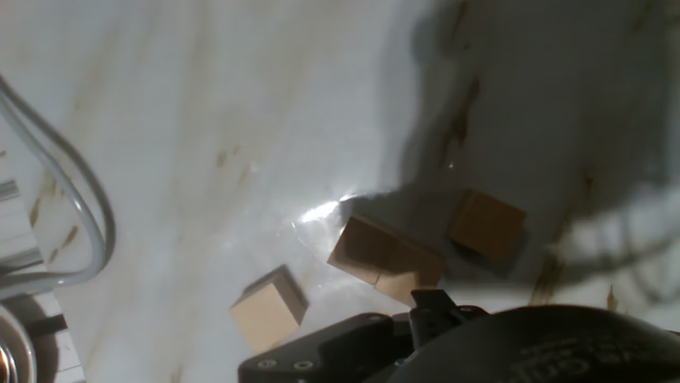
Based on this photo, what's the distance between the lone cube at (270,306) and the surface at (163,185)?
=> approximately 10.3cm
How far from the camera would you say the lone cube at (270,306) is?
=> approximately 26.9cm
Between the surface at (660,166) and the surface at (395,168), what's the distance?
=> approximately 15.2cm
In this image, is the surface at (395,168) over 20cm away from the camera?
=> yes
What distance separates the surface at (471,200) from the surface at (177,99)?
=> approximately 18.4cm
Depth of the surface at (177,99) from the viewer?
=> approximately 29.4cm
